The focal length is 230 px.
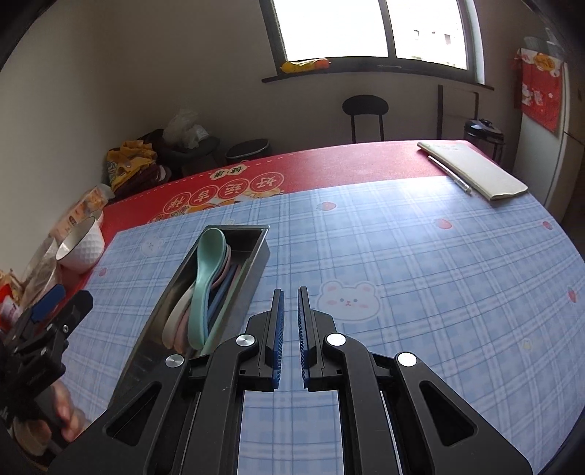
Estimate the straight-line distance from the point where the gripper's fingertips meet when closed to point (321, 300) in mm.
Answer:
110

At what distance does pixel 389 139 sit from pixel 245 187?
110.8 centimetres

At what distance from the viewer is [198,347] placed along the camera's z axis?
19.7cm

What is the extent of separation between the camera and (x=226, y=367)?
0.066 meters

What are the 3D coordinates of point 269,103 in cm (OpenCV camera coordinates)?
(-10.2, -74.5, 103.9)

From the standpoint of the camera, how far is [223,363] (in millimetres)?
67

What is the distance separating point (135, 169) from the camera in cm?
70.5

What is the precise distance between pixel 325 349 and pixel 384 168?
1.374 ft

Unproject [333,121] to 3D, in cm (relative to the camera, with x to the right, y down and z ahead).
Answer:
(24.8, -67.4, 110.3)

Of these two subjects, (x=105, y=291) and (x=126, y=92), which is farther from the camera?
(x=126, y=92)

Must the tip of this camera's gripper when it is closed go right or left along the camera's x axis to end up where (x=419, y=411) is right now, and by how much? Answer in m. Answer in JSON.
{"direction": "right", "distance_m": 0.036}

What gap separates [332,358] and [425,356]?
0.150 m

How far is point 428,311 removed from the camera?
0.190 metres

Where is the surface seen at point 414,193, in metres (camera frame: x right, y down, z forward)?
(0.212, -0.085, 0.333)

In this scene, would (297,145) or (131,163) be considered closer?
(131,163)

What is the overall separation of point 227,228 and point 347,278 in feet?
0.534

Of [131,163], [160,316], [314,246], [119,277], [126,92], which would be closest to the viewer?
[160,316]

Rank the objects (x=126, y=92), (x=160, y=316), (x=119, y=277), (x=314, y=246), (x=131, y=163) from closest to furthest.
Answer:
1. (x=160, y=316)
2. (x=314, y=246)
3. (x=119, y=277)
4. (x=131, y=163)
5. (x=126, y=92)

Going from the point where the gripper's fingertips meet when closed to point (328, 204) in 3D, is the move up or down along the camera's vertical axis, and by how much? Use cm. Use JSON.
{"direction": "up", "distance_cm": 9.9}

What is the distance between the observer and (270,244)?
12.17 inches

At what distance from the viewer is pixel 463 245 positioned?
0.771 feet

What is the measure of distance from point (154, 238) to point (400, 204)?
44.4cm

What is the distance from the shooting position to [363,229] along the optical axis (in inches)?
11.65

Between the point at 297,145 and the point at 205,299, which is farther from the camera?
the point at 297,145

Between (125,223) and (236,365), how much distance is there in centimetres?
58.4

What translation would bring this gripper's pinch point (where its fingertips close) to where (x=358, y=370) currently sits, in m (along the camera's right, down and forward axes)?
(0.022, 0.005, -0.067)

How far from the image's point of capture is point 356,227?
30.0 cm
